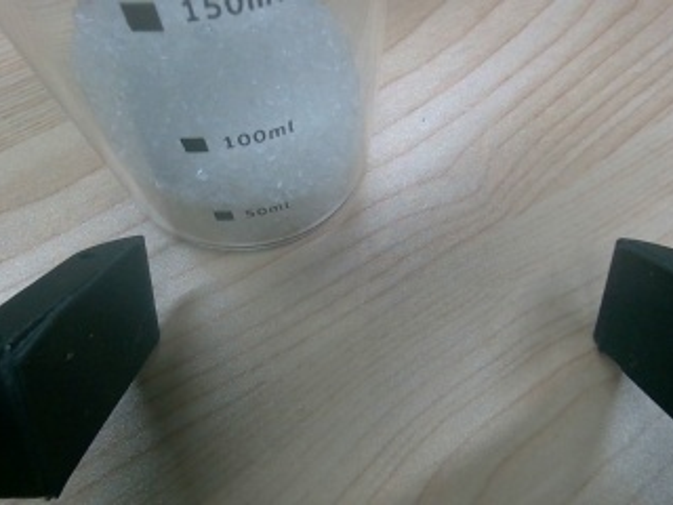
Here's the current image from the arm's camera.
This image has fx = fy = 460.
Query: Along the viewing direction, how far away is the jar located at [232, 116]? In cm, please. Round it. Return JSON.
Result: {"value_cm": 9}
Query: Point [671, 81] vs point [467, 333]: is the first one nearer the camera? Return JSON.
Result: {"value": false}
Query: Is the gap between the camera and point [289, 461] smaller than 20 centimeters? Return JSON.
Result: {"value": true}
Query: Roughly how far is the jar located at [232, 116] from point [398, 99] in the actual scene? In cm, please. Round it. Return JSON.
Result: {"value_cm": 9}
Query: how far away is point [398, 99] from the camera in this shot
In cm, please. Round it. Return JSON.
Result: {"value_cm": 16}
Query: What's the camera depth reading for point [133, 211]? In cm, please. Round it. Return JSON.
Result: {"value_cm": 14}
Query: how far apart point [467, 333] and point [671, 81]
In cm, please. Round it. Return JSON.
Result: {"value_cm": 13}
